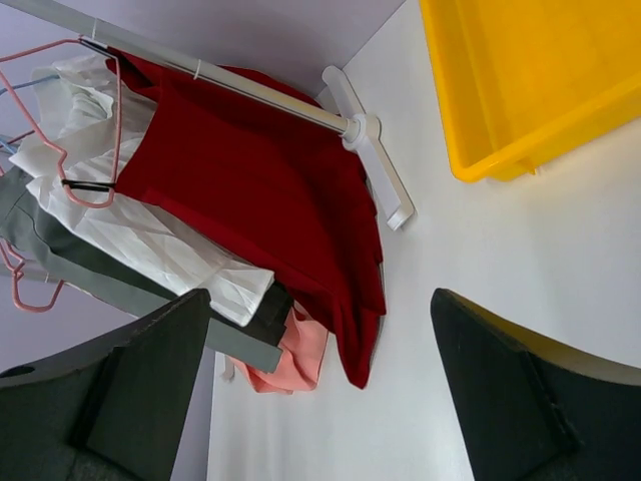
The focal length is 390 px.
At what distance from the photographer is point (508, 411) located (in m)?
0.089

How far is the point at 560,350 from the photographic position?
86 millimetres

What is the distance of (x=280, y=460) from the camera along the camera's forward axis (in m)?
0.602

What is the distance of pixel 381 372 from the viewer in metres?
0.467

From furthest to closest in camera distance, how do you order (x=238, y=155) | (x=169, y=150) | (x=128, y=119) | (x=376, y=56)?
(x=376, y=56) → (x=128, y=119) → (x=238, y=155) → (x=169, y=150)

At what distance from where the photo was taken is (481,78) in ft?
1.361

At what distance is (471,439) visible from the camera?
0.111 meters

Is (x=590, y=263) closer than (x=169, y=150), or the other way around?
(x=590, y=263)

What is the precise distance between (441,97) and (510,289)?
19.5cm

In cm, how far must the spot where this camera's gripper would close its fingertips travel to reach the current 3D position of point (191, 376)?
5.2

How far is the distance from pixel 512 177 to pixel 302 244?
0.720ft

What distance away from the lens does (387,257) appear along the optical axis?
49.7 centimetres

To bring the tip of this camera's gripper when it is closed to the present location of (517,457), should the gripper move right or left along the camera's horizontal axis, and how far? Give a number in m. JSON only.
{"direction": "right", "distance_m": 0.044}

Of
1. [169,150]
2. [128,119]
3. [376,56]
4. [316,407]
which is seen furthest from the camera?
[376,56]

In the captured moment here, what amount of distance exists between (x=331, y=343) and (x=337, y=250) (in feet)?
0.543

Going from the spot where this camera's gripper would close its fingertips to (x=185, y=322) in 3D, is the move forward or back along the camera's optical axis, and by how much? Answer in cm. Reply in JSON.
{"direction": "back", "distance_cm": 2.6}

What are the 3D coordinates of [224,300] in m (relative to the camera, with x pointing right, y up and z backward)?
(-0.101, -0.056, -0.399)

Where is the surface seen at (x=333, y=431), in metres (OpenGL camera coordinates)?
(0.011, -0.247, -0.517)

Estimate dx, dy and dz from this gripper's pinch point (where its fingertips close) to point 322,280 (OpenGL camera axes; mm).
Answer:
(-1, -20, -286)

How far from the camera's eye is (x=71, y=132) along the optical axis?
42.3 cm

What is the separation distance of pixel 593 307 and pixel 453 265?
0.138 metres

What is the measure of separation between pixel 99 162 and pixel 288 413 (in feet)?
1.450

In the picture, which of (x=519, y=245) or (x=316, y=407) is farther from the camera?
(x=316, y=407)

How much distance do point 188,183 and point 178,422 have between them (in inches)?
12.04

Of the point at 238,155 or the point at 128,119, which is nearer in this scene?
the point at 238,155

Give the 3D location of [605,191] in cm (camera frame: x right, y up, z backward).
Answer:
(22.1, 4.2, -30.5)

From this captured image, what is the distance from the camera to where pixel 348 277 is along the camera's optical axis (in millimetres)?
471
